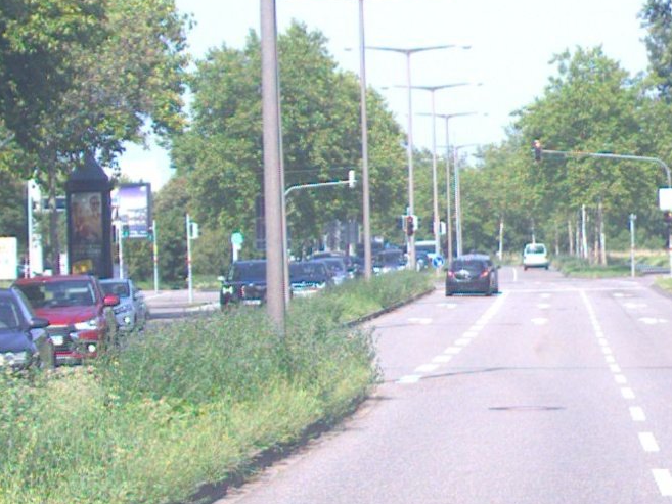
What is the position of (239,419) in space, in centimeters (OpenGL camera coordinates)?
(-70, -120, -2527)

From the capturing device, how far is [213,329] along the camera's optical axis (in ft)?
99.1

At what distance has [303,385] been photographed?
30.0 metres

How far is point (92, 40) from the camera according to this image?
74.7m

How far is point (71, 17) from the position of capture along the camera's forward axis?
74494mm

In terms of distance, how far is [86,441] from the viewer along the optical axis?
21775mm

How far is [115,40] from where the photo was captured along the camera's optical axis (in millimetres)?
75742

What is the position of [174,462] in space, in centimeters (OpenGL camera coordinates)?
(-93, -121, -2022)

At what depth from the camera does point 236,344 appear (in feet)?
100

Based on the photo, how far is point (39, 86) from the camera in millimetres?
76288

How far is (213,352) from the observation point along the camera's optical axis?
28.8m
